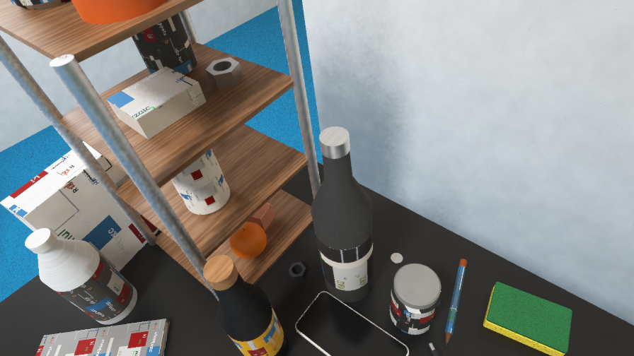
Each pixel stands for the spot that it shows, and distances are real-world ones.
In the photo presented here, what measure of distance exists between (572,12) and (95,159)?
2.408 feet

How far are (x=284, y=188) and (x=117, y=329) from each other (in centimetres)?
36.2

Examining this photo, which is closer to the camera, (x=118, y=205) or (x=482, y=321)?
(x=482, y=321)

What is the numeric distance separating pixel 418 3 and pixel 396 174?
492 mm

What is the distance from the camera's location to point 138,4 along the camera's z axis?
296 mm

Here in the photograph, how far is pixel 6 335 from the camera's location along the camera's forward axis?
0.58 metres

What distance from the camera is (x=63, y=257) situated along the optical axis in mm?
478

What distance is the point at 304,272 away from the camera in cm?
59.0

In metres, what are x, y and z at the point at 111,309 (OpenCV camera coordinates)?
(-0.311, 0.199, 0.556)

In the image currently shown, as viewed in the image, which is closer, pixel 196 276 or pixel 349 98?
pixel 196 276

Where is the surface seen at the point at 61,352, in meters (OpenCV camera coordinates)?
(-0.376, 0.258, 0.541)

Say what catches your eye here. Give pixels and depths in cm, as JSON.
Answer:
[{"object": "pencil", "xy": [455, 300], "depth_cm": 53.3}, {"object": "phone", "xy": [344, 330], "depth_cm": 52.3}, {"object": "box", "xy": [157, 101], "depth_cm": 41.6}, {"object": "jar", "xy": [415, 298], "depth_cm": 45.2}]

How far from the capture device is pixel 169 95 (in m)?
0.42

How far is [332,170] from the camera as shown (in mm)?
382

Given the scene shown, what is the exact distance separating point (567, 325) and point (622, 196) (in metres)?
0.34

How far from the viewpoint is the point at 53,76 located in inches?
87.27

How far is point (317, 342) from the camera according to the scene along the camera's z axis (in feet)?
1.69

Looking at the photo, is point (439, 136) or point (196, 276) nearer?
point (196, 276)
